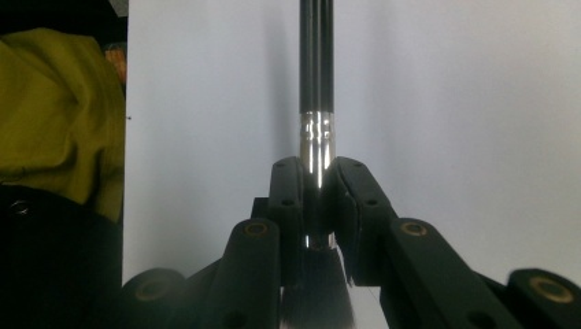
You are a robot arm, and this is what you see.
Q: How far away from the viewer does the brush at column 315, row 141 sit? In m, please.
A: 0.086 metres
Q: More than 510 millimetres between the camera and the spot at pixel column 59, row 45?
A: no
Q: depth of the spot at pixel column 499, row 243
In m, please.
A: 0.145 metres
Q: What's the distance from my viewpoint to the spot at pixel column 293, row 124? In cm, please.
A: 16.4 centimetres
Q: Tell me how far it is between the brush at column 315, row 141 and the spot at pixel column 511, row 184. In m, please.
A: 0.125 metres
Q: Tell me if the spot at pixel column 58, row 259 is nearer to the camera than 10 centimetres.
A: no
